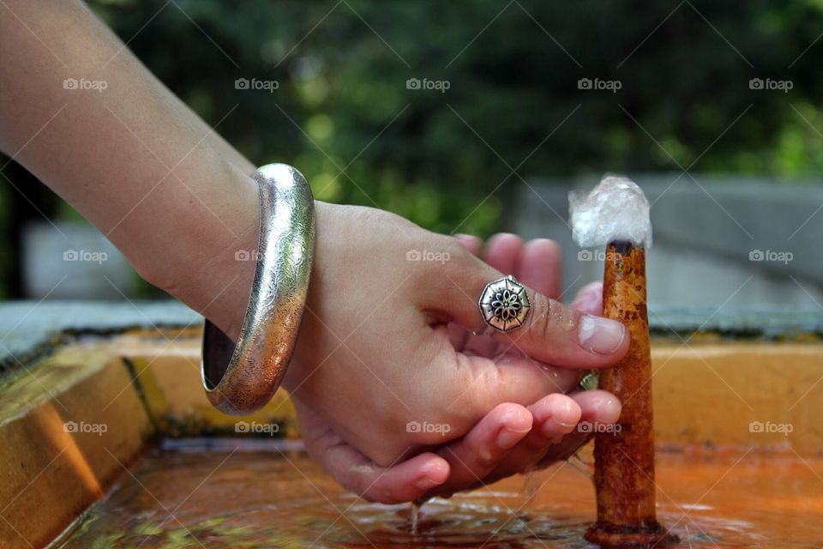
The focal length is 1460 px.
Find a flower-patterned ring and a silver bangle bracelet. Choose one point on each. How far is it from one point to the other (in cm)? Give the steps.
Flower-patterned ring: at (504, 304), depth ≈ 43.4 cm
Silver bangle bracelet: at (267, 299), depth ≈ 41.2 cm
Gap across the image ≈ 6.8 cm
Depth gap = 43.4 − 41.2 = 2.2 cm
Total distance = √(gap across the image² + depth gap²) = √(6.8² + 2.2²) = 7.1 cm
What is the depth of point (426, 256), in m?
0.433
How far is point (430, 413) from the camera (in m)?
0.433
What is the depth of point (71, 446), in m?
0.461
